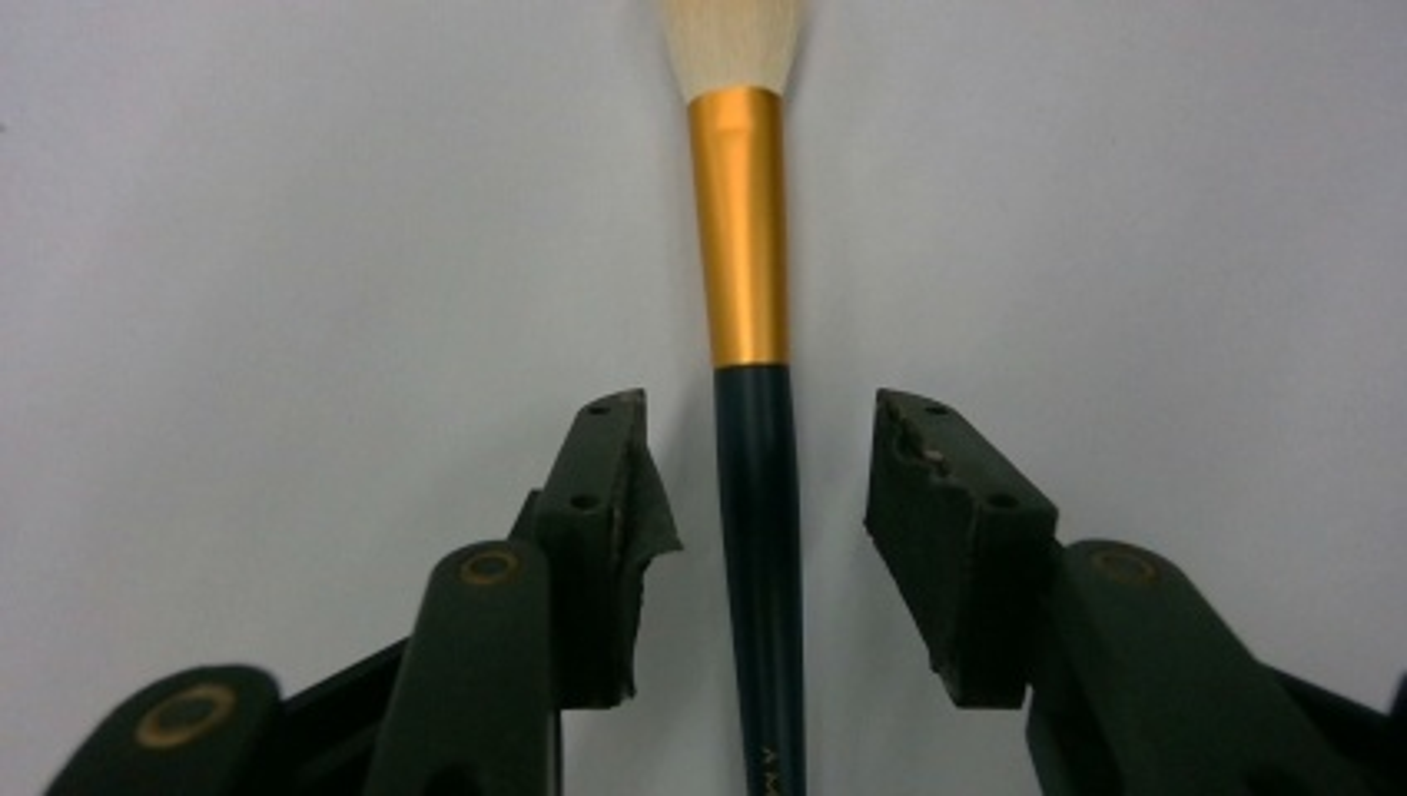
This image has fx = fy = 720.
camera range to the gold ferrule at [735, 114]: 12 centimeters
